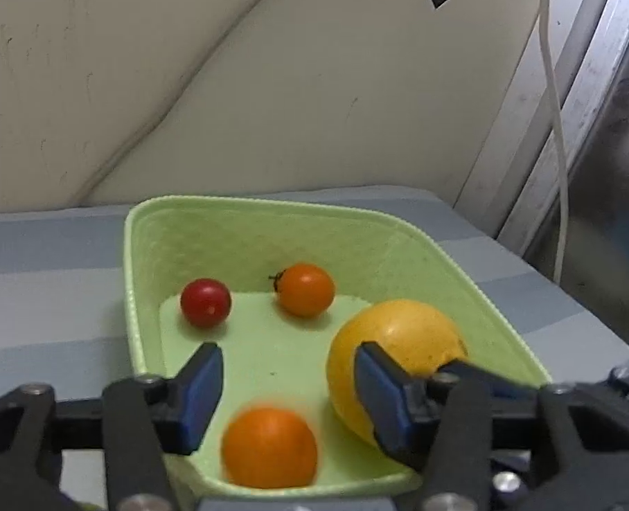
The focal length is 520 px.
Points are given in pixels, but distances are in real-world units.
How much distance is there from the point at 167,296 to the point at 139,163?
121mm

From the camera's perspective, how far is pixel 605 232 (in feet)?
1.66

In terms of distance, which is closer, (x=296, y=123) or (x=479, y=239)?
(x=296, y=123)

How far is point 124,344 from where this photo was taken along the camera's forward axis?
0.769 feet

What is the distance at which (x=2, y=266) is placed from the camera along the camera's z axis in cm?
25.0

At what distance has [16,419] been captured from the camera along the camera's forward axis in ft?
0.27

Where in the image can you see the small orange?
[269,448]

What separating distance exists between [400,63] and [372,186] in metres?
0.12

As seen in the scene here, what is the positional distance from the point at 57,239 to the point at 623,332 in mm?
555

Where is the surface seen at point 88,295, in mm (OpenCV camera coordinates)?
(-120, 22, 255)

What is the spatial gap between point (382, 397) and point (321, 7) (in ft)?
1.00

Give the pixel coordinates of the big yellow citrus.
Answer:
(395,347)

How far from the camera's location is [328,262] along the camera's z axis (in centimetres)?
30.5

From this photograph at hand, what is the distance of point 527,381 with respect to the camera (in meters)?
0.22

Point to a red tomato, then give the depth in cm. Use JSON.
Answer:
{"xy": [206, 304], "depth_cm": 24.3}

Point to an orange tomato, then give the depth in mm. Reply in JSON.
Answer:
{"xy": [303, 290], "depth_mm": 276}

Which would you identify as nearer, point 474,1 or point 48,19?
point 48,19

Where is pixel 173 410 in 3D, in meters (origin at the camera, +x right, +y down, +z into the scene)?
(-0.029, 0.032, 0.101)

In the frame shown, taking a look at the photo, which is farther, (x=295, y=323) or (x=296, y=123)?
(x=296, y=123)

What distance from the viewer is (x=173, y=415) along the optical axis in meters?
0.10

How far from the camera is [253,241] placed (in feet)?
0.92
